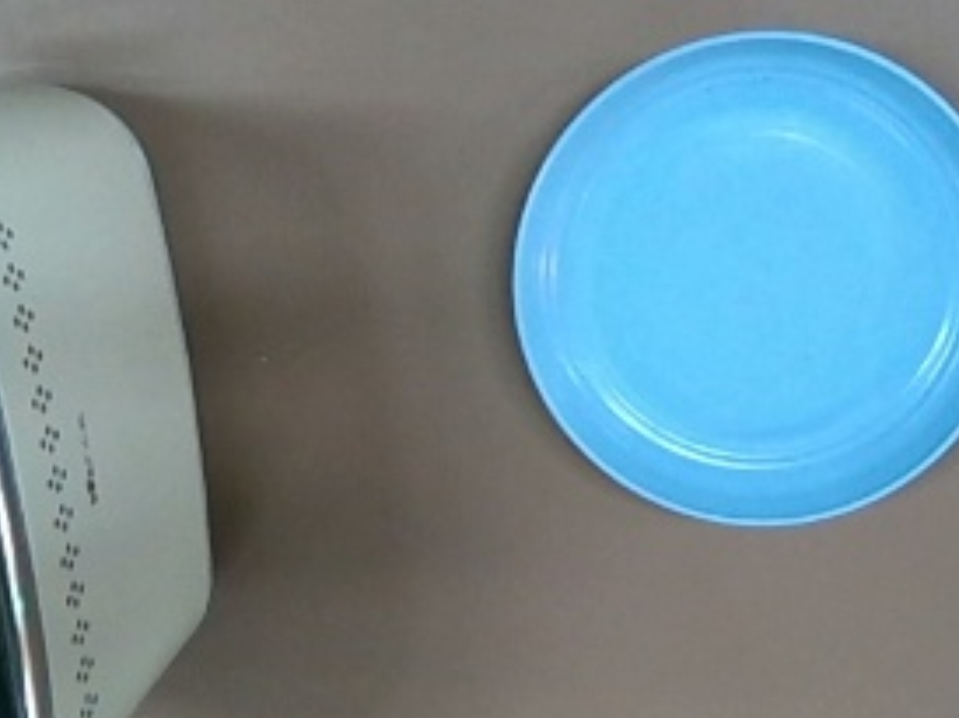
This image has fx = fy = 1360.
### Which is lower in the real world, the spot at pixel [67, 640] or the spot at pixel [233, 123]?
the spot at pixel [233, 123]

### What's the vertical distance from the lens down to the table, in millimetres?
approximately 551 millimeters

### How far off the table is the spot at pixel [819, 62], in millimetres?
approximately 17 millimeters

